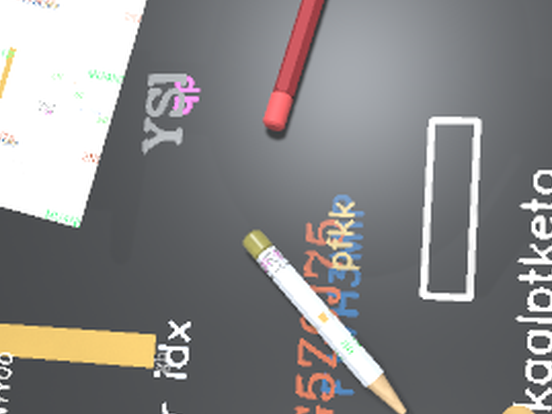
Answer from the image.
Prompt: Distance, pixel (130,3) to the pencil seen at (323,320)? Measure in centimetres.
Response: 14.5 centimeters

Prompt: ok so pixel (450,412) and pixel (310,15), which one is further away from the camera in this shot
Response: pixel (310,15)

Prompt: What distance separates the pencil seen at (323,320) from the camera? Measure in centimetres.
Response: 19.2 centimeters

